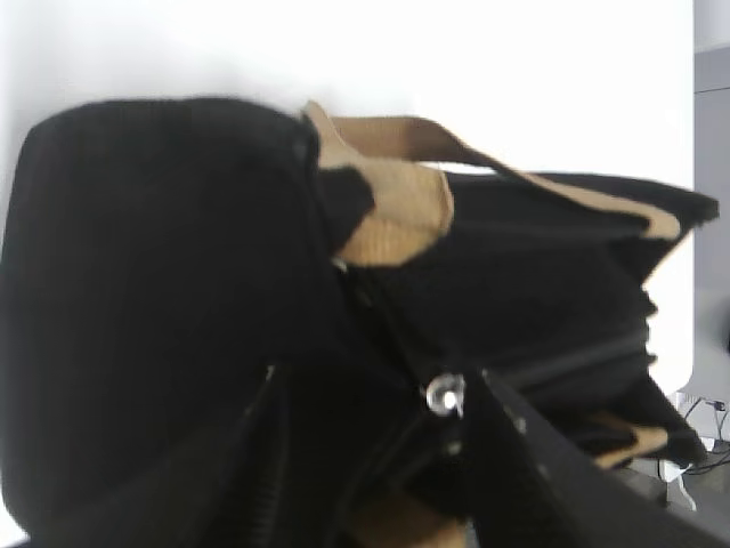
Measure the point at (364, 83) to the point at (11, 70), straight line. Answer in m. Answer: roughly 0.206 m
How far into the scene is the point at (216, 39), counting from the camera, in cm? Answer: roughly 32.0 cm
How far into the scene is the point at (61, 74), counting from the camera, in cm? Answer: roughly 26.9 cm
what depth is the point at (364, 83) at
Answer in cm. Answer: roughly 38.1 cm
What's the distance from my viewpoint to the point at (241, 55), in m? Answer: roughly 0.330 m
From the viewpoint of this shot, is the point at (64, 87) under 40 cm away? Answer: yes
